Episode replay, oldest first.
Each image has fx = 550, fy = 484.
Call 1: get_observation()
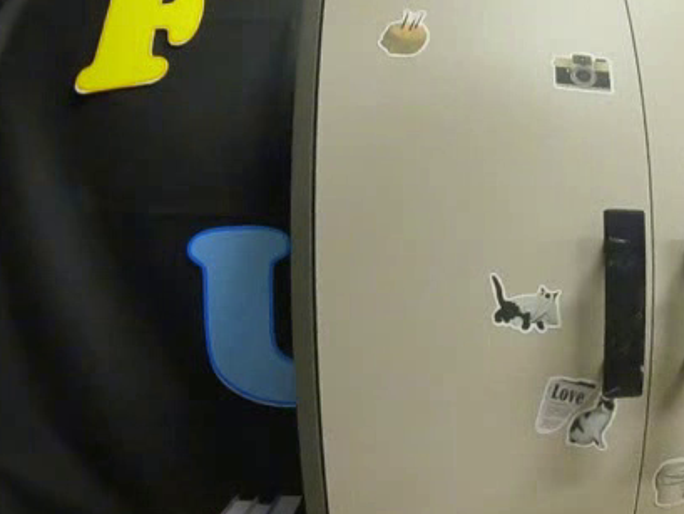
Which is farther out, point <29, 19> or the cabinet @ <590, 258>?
Point <29, 19>.

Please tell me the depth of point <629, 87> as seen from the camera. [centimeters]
36.3 cm.

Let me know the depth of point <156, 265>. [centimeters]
81.4 cm.

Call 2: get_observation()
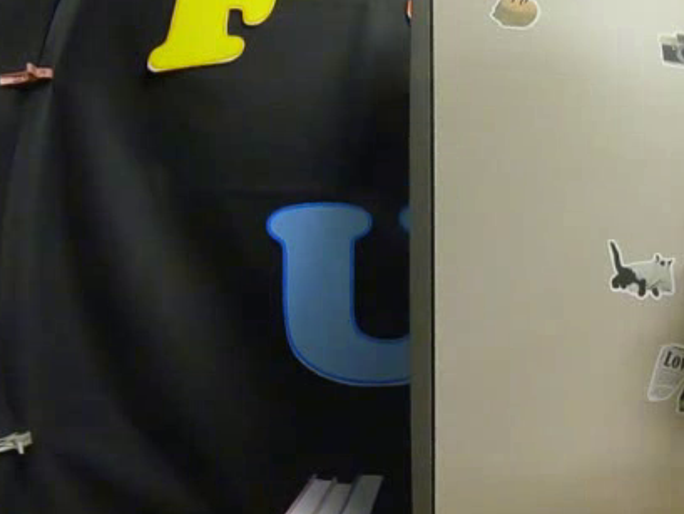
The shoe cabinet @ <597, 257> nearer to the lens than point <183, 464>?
Yes.

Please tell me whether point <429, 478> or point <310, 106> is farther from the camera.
Point <310, 106>.

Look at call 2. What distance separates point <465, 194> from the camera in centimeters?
37.6 cm.

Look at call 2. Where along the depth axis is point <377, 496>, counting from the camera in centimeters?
58.6 cm.

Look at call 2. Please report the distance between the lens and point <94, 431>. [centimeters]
82.5 cm.

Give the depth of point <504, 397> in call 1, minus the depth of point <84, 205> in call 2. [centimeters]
-46.9 cm.

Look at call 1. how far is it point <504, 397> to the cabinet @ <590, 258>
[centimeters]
13.5 cm.

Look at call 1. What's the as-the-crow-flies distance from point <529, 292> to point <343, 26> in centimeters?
28.1 cm.

